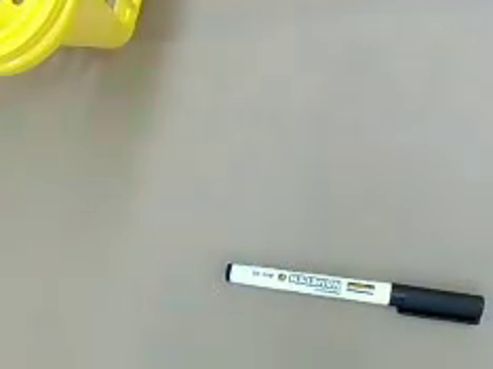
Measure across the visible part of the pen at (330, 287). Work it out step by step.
Physical span ≈ 14.0 cm
Edge pixels: (225, 272), (484, 311)
Apparent span = sqrt((484 - 225)^2 + (311 - 272)^2) = 262 px
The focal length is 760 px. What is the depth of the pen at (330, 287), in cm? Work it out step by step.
Depth = focal length * physical span / apparent span = 760 * 14.0 / 262 = 40.6 cm
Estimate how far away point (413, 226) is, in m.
0.386
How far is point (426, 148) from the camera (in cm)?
38.1
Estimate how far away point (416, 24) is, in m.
0.376
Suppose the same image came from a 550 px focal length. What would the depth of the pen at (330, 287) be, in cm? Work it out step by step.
Depth = focal length * physical span / apparent span = 550 * 14.0 / 262 = 29.4 cm
